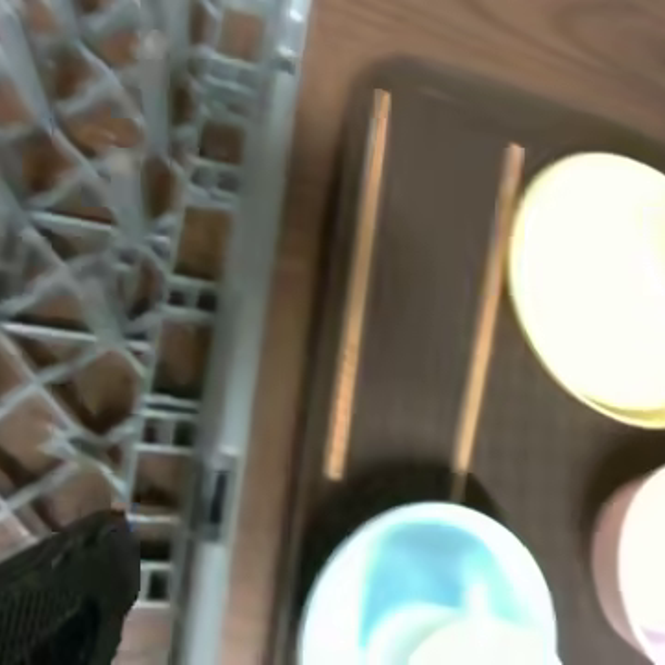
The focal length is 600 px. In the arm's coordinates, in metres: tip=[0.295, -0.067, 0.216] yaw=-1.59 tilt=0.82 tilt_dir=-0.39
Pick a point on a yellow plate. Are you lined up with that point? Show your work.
Yellow plate: pixel (625, 287)
Spot straight below the gripper: (242, 521)
Error right in the image: about 0.240 m
Error up in the image: about 0.156 m
Image right, in the arm's axes = (cos(yaw), sin(yaw)) = (cos(-1.59), sin(-1.59)) = (-0.019, -1.000)
Image up, in the arm's axes = (-sin(yaw), cos(yaw)) = (1.000, -0.019)
Move = error right * image right + error up * image up = 0.240 * (-0.019, -1.000) + 0.156 * (1.000, -0.019) = (0.151, -0.243) m
Target = tip + move = (0.295, -0.067) + (0.151, -0.243) = (0.446, -0.310) m
Length of the move = sqrt(0.151^2 + (-0.243)^2) = 0.286 m
Lined up (within 0.02 m)? 0.286 >= 0.02, so no
